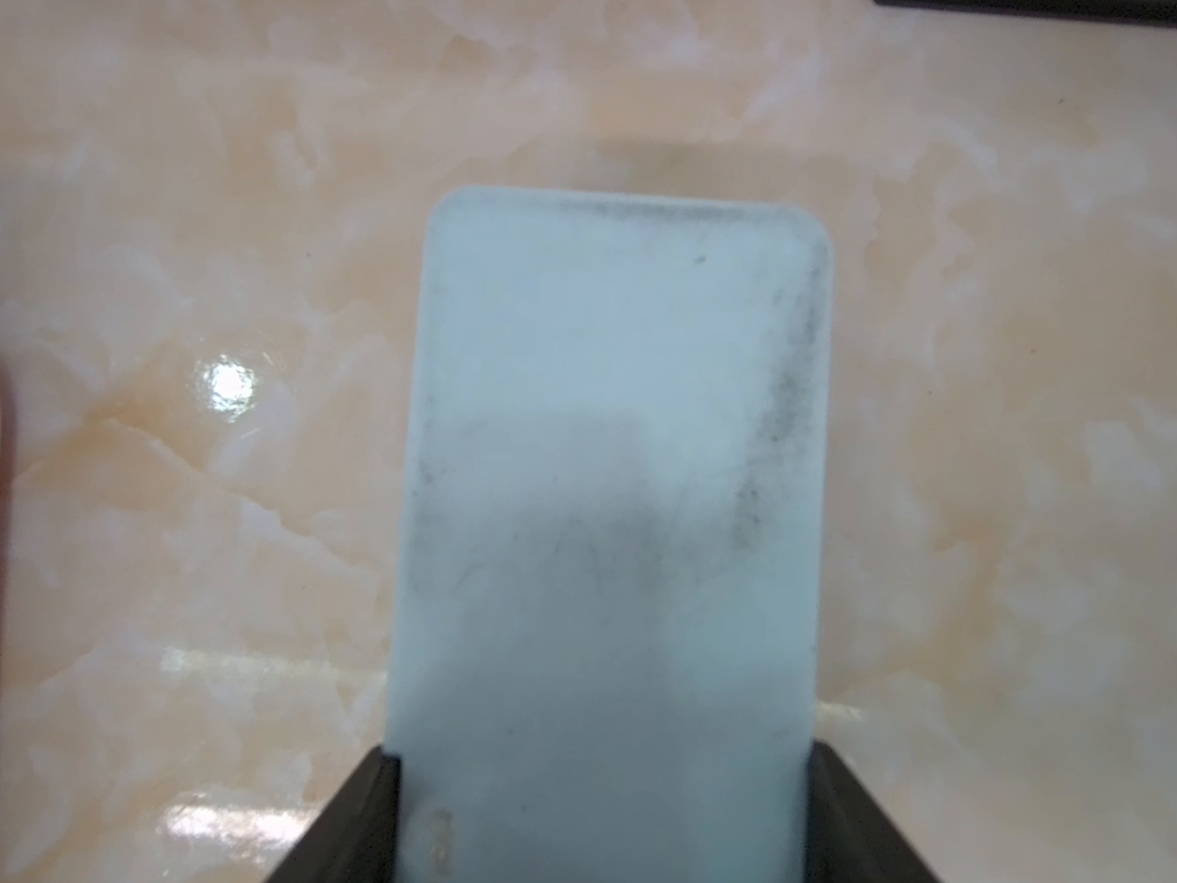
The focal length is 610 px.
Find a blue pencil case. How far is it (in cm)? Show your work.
Location: (623, 412)
Endpoints: (396, 595), (817, 614)
Size in pixels = √((817 − 396)² + (614 − 595)²) = 421 px
Actual size ≈ 6.1 cm
Distance from the camera = focal length × actual size / size in pixels = 610 × 6.1 / 421 = 8.8 cm
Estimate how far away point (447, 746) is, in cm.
8.5
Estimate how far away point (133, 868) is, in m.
0.136
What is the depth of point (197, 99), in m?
0.149
